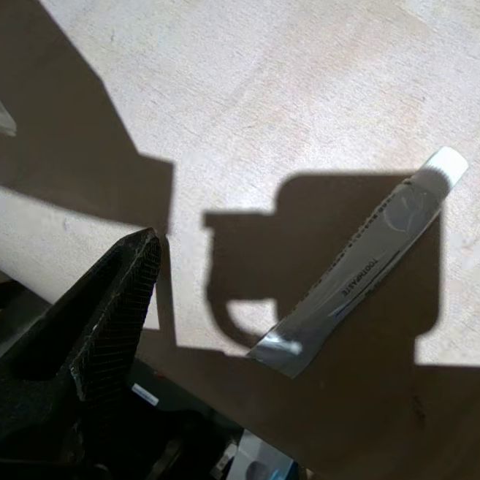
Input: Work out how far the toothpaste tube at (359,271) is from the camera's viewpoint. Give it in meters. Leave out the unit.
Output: 0.12
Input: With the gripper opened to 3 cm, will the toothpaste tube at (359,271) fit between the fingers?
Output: Yes.
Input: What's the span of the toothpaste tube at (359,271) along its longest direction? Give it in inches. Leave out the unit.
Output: 3
